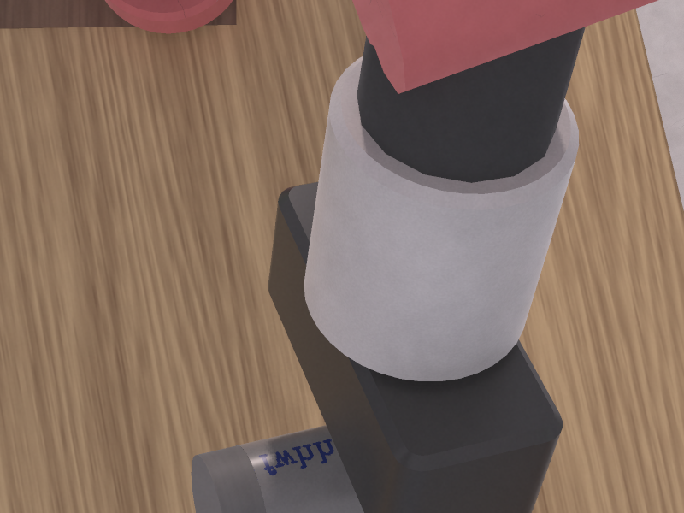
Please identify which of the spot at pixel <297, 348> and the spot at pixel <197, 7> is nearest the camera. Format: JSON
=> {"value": "spot at pixel <297, 348>"}
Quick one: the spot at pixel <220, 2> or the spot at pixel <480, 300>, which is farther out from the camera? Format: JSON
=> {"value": "spot at pixel <220, 2>"}
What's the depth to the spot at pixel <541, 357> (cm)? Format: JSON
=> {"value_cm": 95.6}
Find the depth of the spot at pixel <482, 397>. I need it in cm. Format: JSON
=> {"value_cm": 47.4}
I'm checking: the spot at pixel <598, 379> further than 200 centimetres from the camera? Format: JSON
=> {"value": false}
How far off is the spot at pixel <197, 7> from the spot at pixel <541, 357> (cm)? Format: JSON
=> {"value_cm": 29.9}
